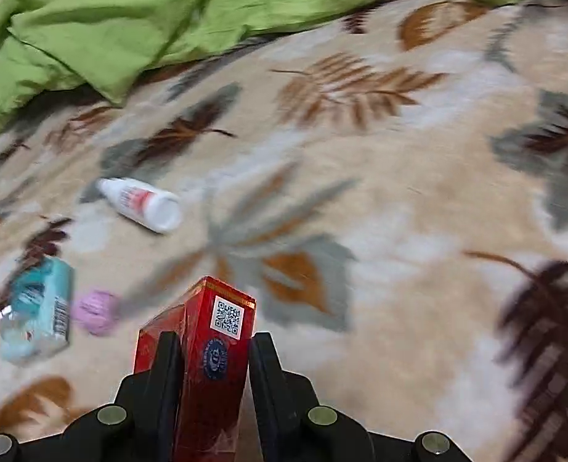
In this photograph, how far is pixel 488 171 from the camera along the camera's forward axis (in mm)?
214

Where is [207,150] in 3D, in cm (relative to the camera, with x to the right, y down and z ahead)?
(-6.5, -7.1, 32.0)

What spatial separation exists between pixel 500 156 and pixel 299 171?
0.142 metres

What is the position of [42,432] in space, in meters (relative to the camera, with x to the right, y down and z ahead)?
(-0.140, 0.123, 0.170)

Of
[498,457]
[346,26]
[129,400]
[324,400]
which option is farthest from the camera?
[346,26]

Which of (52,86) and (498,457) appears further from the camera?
(52,86)

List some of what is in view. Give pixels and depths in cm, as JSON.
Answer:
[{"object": "leaf-print blanket", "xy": [432, 200], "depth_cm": 21.4}]

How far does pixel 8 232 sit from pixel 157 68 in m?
0.317

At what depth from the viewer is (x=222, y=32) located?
468 mm

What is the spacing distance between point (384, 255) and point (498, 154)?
0.366 feet

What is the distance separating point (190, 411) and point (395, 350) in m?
0.102

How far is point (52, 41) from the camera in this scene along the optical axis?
402 millimetres

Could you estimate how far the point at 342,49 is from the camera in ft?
1.246

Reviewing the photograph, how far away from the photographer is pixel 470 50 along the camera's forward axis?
0.309 meters

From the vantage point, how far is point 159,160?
327 mm

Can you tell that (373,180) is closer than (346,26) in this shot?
Yes

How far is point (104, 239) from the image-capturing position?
0.278 m

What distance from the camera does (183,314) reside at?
4.63 inches
